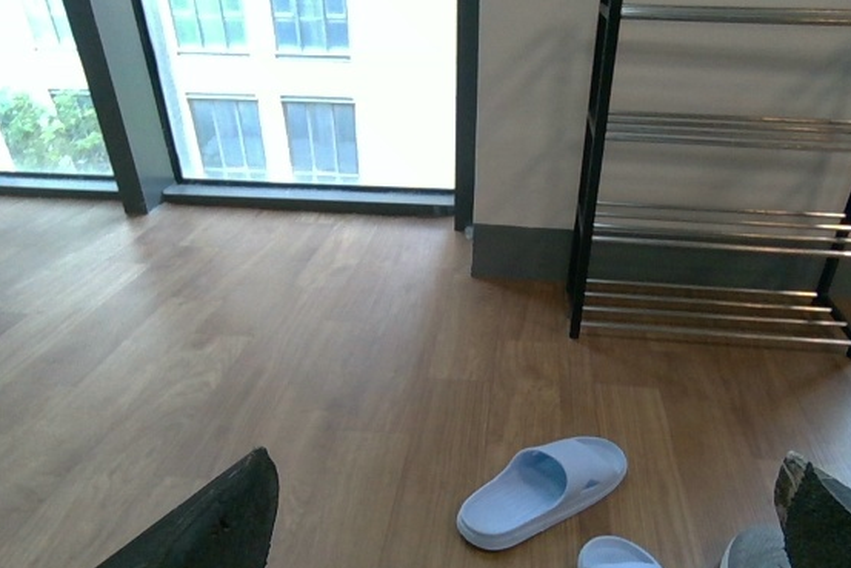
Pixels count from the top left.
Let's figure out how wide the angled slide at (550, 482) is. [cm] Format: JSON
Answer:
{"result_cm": 9.5}
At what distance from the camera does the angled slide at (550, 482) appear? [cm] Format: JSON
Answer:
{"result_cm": 73.9}
